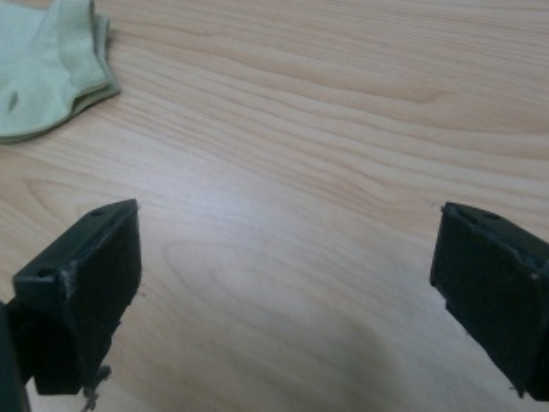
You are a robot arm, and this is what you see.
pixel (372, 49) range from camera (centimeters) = 20.8
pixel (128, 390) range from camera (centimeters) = 11.7
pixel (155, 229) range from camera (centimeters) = 14.9
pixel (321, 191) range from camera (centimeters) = 15.7
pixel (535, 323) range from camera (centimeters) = 6.9
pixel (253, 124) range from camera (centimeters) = 17.9
